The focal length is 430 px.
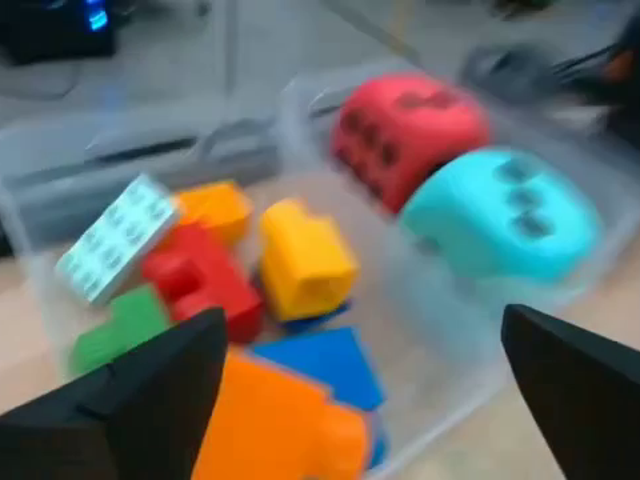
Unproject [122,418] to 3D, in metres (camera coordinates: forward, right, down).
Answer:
(0.061, -0.028, 0.026)

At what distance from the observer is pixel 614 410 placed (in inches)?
2.78

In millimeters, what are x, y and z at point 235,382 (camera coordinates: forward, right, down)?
(151, -30, 50)

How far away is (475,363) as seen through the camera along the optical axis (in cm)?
24.7

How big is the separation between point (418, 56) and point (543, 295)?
285.5cm

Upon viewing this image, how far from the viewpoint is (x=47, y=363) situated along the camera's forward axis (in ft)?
0.658

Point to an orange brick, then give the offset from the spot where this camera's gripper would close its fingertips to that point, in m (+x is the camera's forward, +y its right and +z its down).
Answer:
(286, 427), offset (0.038, -0.022, 0.044)

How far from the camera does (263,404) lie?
5.87 inches

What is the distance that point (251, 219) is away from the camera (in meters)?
0.282

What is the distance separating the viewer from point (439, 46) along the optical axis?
292.6 centimetres

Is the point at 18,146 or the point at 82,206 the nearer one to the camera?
the point at 18,146

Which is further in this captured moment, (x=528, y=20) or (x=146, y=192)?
(x=528, y=20)

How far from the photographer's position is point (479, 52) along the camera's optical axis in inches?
15.22

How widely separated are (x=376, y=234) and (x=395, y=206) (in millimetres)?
72

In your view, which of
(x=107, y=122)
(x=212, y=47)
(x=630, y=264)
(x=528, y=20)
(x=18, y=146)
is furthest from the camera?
(x=528, y=20)

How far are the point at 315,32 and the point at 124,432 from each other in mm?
2946

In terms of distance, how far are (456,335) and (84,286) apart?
0.640ft

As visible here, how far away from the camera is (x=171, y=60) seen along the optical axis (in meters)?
2.122
